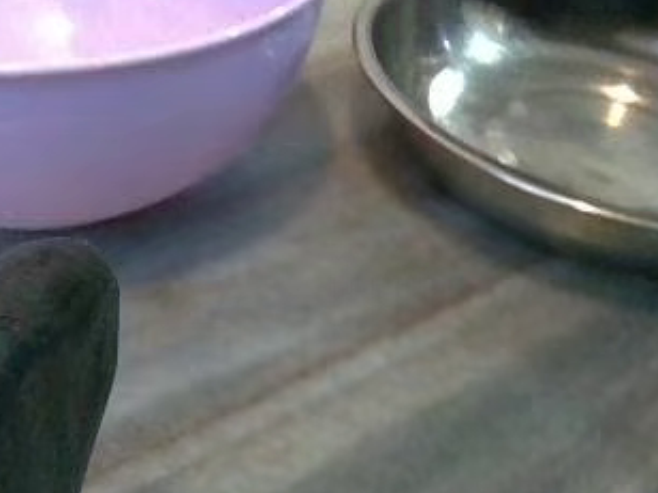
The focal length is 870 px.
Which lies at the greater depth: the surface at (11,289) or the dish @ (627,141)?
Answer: The dish @ (627,141)
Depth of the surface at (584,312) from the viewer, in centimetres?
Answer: About 20cm
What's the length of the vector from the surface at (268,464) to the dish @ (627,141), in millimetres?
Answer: About 156mm
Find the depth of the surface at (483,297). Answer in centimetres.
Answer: About 20cm
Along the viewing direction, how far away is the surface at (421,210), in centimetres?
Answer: About 23cm
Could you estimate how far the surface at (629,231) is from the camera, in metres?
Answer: About 0.19m
